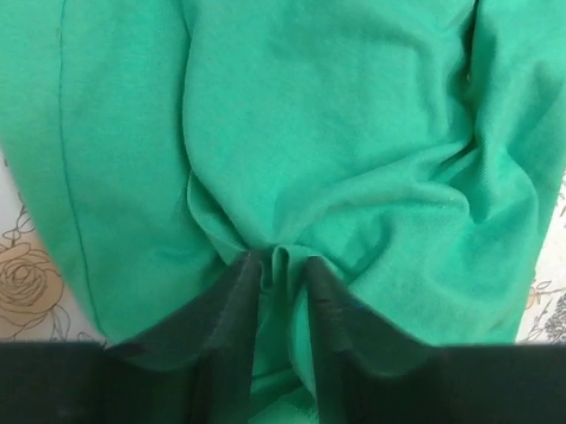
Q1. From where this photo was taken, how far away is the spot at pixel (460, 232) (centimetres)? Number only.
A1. 17.0

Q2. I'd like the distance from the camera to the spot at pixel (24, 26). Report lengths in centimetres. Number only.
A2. 14.4

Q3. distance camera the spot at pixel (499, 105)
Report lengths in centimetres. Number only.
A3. 17.0

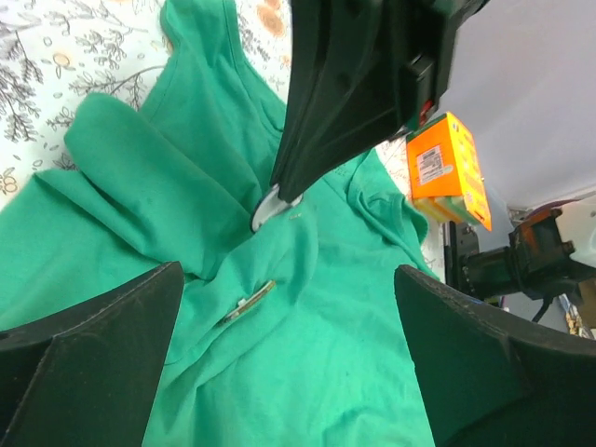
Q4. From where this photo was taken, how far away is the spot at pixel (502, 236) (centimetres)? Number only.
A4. 67.2

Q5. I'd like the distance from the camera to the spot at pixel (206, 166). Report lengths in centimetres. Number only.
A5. 27.1

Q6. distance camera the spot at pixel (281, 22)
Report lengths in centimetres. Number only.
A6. 42.5

